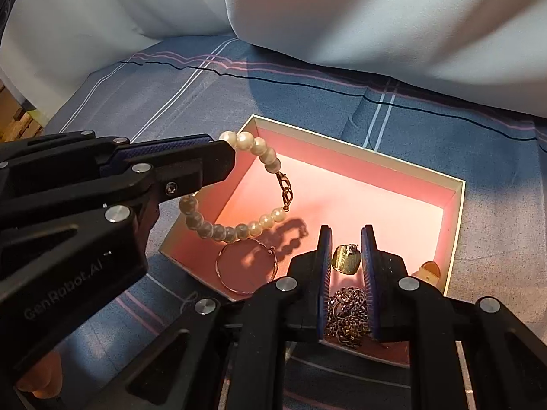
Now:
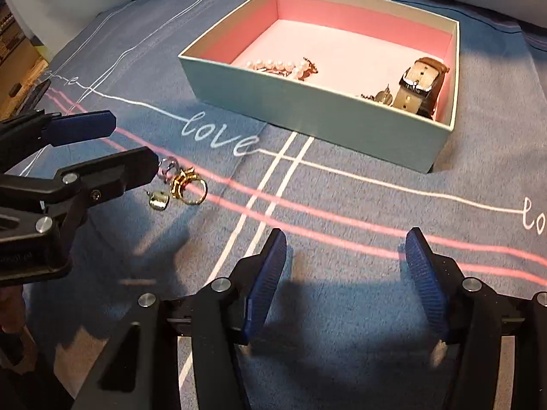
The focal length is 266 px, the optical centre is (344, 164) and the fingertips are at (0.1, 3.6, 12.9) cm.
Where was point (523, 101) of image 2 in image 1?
[521, 258]
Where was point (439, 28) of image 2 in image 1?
[442, 185]
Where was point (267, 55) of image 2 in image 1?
[252, 215]
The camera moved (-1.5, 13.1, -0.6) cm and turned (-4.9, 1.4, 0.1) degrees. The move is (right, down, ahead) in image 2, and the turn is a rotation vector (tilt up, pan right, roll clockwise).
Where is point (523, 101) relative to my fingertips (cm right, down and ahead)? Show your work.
Match in image 1: (521, 258)
Lens distortion: too large to triangulate
Depth by eye ≈ 20.6 cm
Right of the camera ≈ 17.0 cm
Down from the camera ≈ -5.9 cm
Offset = (right, down, depth) - fingertips = (17.0, -5.9, 20.6) - (0.1, 3.6, 12.9) = (16.9, -9.5, 7.7) cm
Between the fingers? no
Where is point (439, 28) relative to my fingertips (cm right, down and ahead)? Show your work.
Match in image 1: (442, 185)
Lens distortion: too large to triangulate
Depth by eye ≈ 22.2 cm
Right of the camera ≈ 9.3 cm
Down from the camera ≈ -13.2 cm
Offset = (right, down, depth) - fingertips = (9.3, -13.2, 22.2) - (0.1, 3.6, 12.9) = (9.2, -16.8, 9.3) cm
Between the fingers? no
